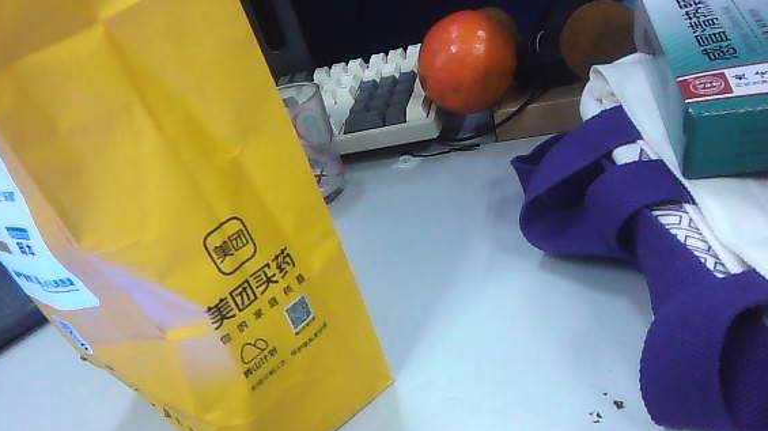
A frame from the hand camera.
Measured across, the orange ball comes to 74 mm.
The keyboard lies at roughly 544 mm from the camera.
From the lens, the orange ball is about 467 mm away.
